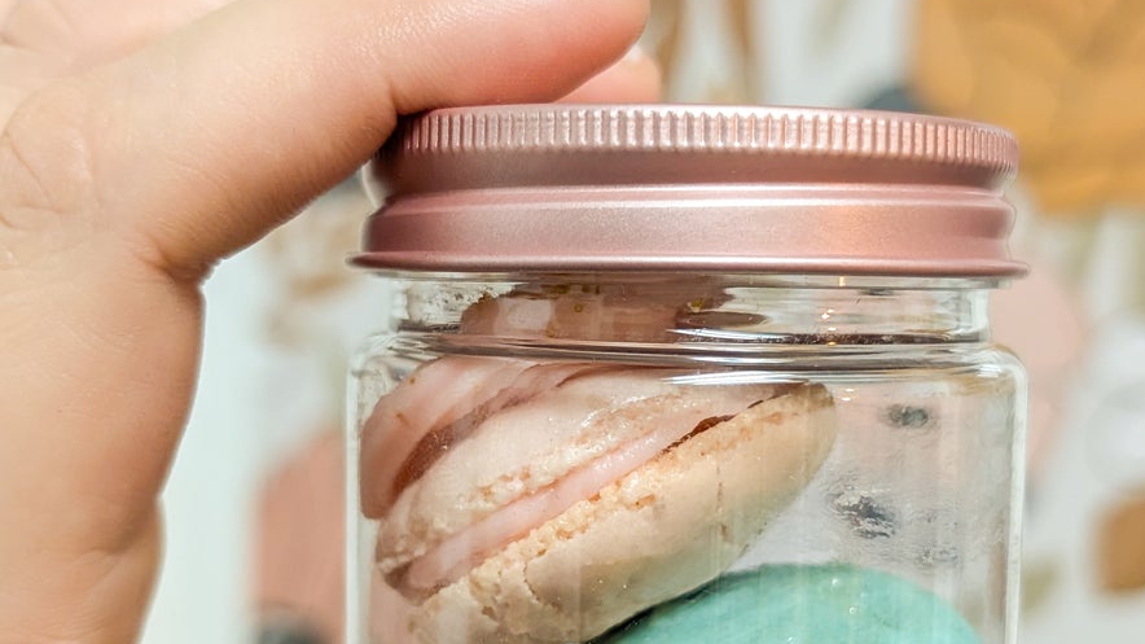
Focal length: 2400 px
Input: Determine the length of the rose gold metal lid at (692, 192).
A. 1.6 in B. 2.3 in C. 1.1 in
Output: B
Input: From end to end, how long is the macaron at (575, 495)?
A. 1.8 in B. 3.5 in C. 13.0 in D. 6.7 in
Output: A
